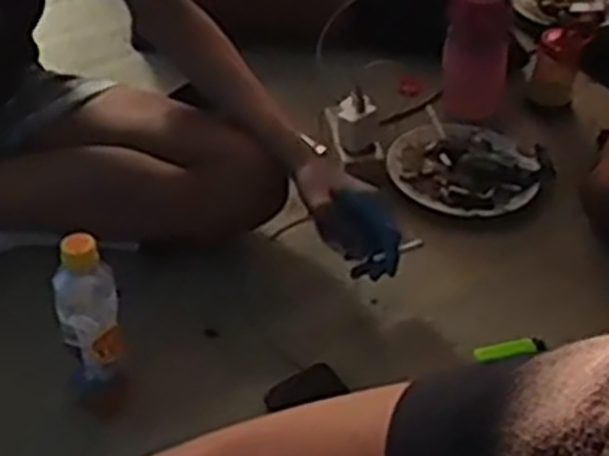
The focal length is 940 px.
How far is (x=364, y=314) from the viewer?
1050 millimetres

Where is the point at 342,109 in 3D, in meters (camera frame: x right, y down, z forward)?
(0.050, -0.155, 1.226)

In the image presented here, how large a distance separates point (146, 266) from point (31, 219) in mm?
151

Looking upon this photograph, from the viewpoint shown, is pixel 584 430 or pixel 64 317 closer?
pixel 584 430

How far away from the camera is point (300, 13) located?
1482mm

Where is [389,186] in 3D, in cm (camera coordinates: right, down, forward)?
(10.8, -5.3, 120.1)

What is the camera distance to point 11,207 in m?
1.08

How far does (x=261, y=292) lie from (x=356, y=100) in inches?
11.66

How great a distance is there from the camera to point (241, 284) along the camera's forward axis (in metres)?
1.06

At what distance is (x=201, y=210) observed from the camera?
1.06 metres

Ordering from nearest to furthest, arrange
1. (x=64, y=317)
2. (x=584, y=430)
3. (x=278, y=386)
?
(x=584, y=430)
(x=64, y=317)
(x=278, y=386)

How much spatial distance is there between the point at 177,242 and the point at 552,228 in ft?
1.50

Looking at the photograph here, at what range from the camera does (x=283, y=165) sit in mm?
1048

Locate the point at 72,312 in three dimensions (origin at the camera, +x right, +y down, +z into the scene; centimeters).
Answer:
(-21.4, 7.8, 89.0)

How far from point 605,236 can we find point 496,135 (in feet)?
0.72

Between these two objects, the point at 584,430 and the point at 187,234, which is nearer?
the point at 584,430

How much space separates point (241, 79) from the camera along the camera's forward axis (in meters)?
1.11

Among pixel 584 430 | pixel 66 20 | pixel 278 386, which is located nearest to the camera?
pixel 584 430

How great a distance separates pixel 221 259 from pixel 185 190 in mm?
90

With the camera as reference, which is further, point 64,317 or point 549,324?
point 549,324

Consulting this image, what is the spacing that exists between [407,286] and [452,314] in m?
0.06

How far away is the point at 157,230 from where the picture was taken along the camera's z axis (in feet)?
3.52

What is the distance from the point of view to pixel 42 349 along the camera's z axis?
1007 millimetres
